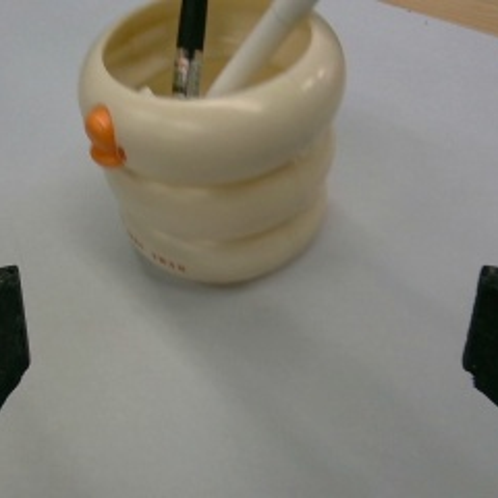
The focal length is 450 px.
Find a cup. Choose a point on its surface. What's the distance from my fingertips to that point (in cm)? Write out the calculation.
Where the fingertips would meet: at (238, 275), depth: about 11.2 cm
Cup: at (220, 177), depth: about 15.5 cm
Forward = object depth - fingertip depth = 15.5 - 11.2 = 4.3 cm
Right of the fingertips: about -0.3 cm
Down from the fingertips: about -3.1 cm
Distance = sqrt(forward^2 + right^2 + down^2) = sqrt(4.3^2 + (-0.3)^2 + (-3.1)^2) = 5.3 cm
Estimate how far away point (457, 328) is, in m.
0.191
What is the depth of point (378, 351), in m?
0.189
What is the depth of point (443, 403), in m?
0.174
